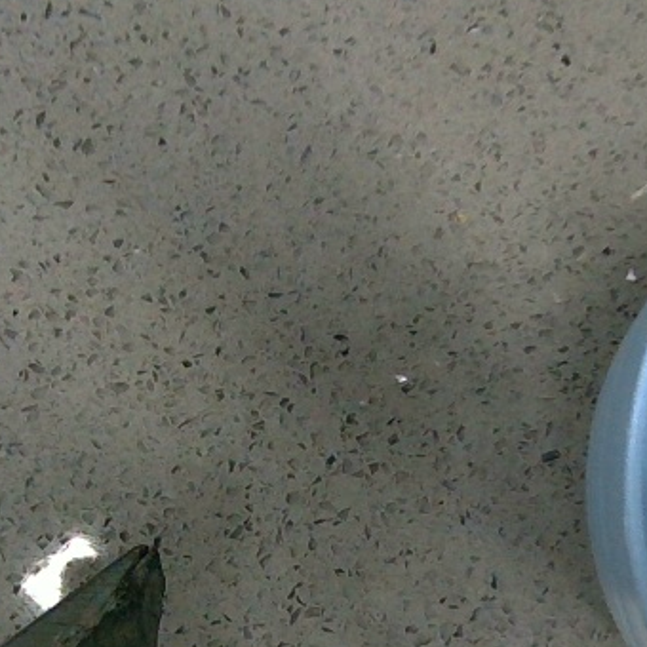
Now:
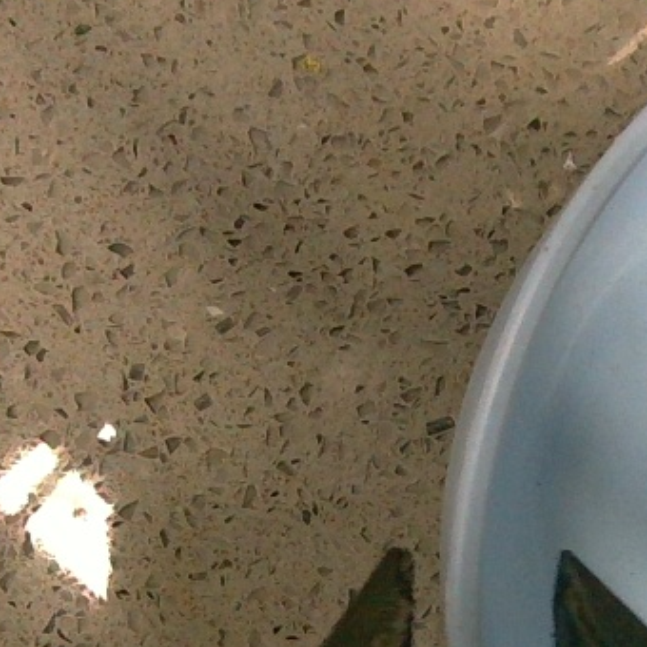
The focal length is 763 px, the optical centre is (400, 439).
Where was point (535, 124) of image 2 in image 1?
[607, 251]
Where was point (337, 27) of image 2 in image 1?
[476, 193]
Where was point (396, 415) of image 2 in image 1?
[521, 449]
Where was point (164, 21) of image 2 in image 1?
[369, 193]
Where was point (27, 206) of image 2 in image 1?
[284, 310]
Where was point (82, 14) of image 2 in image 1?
[318, 190]
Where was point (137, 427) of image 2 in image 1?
[352, 455]
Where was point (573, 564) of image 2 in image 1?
on the gripper
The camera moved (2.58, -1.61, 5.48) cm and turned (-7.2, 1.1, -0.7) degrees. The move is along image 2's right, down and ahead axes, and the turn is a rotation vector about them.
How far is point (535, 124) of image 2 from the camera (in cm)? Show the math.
In image 1: (607, 251)
Lens distortion: small
With the camera's turn undone = (607, 251) rotated by (7.2, -1.1, 0.7) degrees = (602, 149)
Shift in x = 602 - 535 = 67 px
Pixels from centre = 602 - 400 = 202 px
Depth = (focal length * move right - pixels from centre * move ahead) / shift = (763 * 2.58 - 202 * 5.48) / 67 = (1968.54 - 1106.96) / 67 = 861.58 / 67 = 12.9 cm
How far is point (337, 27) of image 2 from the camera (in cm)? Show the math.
In image 1: (476, 193)
Lens distortion: small
With the camera's turn undone = (476, 193) rotated by (7.2, -1.1, 0.7) degrees = (468, 84)
Shift in x = 468 - 337 = 131 px
Pixels from centre = 468 - 400 = 68 px
Depth = (focal length * move right - pixels from centre * move ahead) / shift = (763 * 2.58 - 68 * 5.48) / 131 = (1968.54 - 372.64) / 131 = 1595.9 / 131 = 12.2 cm
